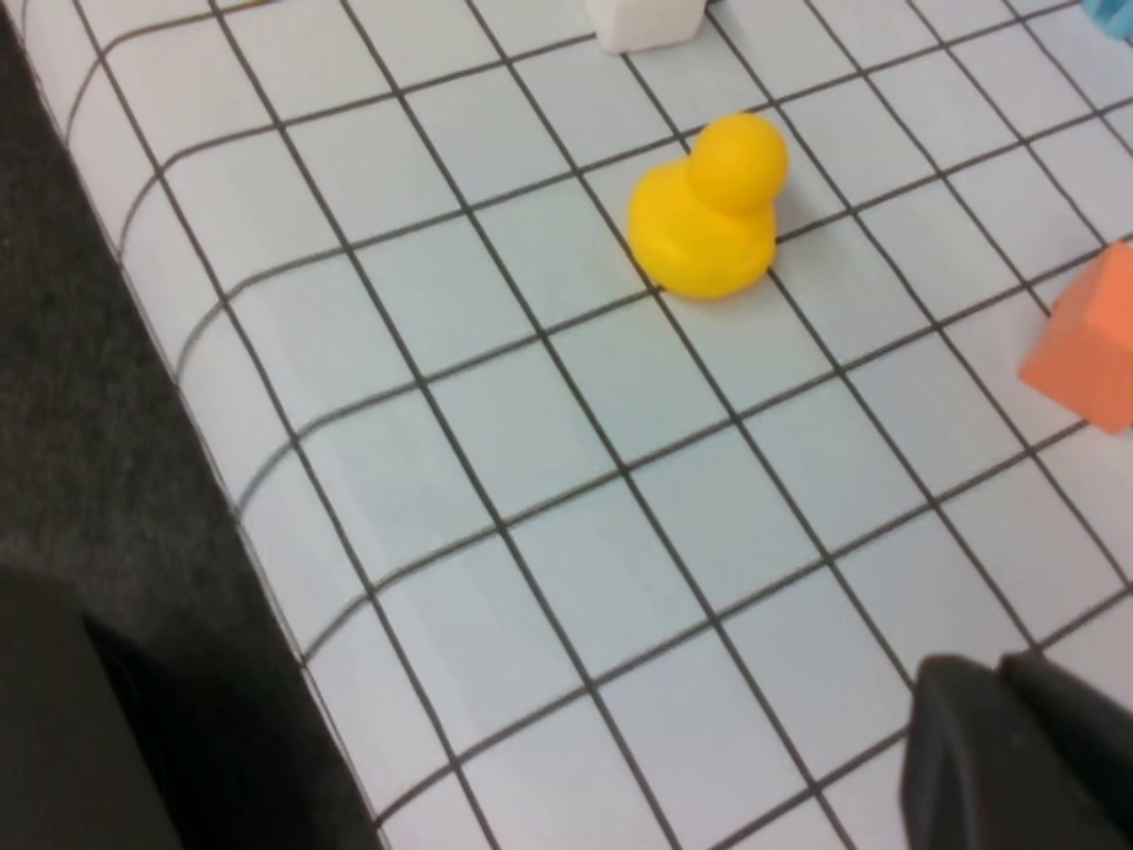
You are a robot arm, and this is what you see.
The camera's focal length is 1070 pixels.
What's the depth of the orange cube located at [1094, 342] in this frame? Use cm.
38.1 centimetres

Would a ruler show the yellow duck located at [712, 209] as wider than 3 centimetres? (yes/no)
Yes

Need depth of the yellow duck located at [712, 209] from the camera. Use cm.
38.0 centimetres

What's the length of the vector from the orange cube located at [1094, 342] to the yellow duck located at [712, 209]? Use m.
0.143 metres

